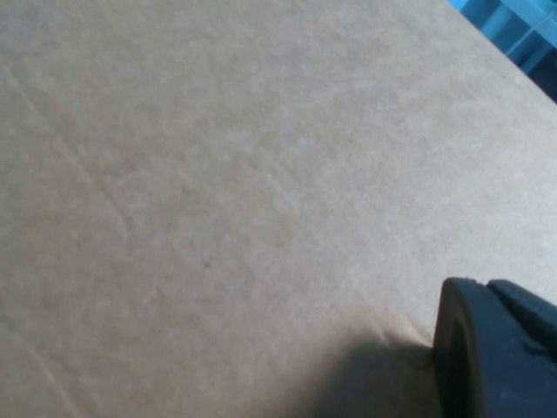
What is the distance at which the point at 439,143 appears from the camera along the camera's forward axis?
240 millimetres

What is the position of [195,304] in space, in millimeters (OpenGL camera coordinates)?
(-25, -26, -156)

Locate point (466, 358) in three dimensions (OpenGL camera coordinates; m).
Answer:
(0.031, -0.024, -0.090)

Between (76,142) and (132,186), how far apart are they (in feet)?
0.08

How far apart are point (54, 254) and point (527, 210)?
192 mm

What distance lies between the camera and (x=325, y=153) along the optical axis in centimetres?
21.0

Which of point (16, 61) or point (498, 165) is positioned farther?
point (498, 165)

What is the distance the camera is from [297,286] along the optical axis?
0.17 metres

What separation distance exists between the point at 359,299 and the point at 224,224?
0.169 ft

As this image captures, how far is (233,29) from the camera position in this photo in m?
0.23

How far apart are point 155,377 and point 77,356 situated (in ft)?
0.07

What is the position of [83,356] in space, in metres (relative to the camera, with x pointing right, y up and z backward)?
(-0.051, -0.036, -0.138)

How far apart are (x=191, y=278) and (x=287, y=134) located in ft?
0.25

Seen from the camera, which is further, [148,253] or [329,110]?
[329,110]

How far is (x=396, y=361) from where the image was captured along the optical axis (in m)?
0.17

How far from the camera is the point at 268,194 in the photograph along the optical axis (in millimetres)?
188

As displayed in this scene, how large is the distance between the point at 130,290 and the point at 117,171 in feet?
0.14

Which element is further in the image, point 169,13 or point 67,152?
point 169,13

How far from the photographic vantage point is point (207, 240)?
16.9cm

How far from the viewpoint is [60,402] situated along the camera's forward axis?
0.13 meters

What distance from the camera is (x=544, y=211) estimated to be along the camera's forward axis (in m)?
0.24
